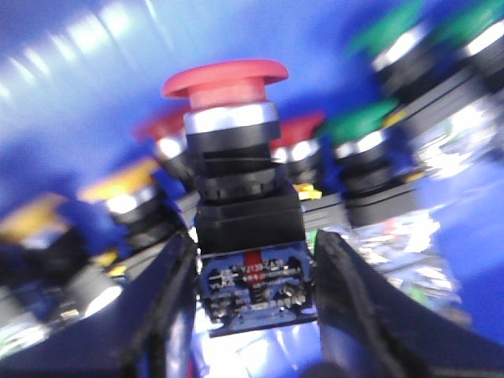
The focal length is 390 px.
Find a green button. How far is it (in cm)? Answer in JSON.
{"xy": [380, 35], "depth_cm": 18.8}
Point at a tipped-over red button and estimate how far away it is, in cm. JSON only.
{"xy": [235, 82], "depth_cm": 11.0}
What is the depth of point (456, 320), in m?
0.227
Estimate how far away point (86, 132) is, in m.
0.220
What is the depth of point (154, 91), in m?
0.220
